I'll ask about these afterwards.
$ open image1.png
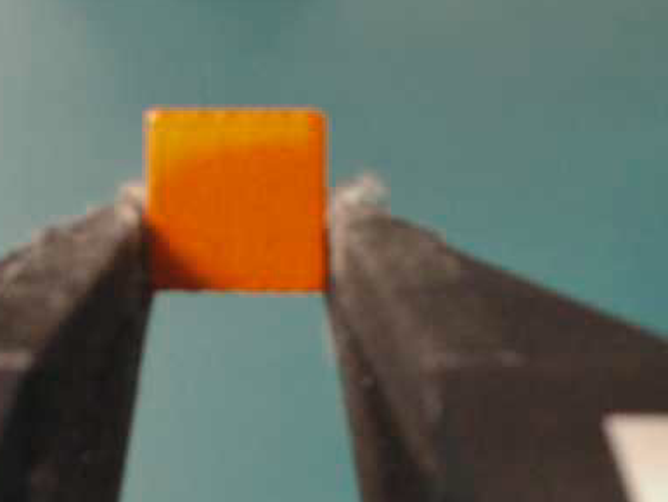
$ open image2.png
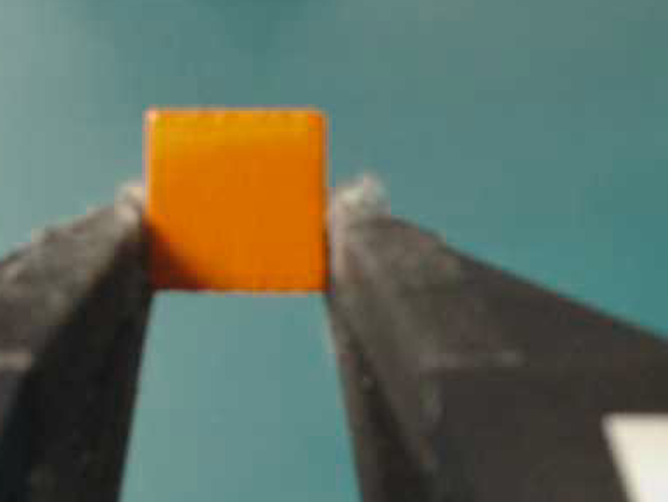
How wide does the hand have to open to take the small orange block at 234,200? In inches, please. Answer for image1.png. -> Looks like 0.9 inches.
